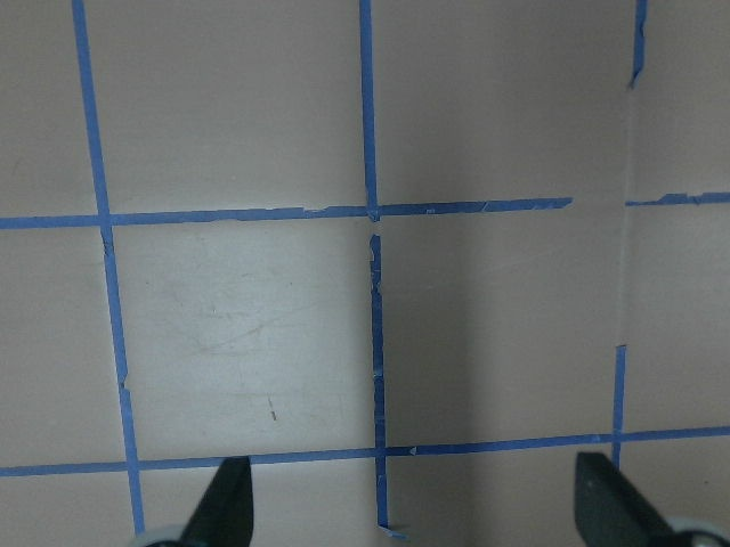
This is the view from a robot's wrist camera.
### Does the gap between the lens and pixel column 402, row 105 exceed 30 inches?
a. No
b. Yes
a. No

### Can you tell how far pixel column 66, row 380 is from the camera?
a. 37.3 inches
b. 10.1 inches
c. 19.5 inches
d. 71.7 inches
c. 19.5 inches

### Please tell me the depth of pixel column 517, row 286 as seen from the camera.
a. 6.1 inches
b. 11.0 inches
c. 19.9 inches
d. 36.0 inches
c. 19.9 inches

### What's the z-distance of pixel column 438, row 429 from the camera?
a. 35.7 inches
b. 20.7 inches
b. 20.7 inches

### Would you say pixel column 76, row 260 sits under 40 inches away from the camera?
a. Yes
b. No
a. Yes

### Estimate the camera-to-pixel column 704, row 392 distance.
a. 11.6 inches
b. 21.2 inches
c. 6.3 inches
b. 21.2 inches

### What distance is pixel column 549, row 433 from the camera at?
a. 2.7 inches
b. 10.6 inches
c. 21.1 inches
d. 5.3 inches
c. 21.1 inches

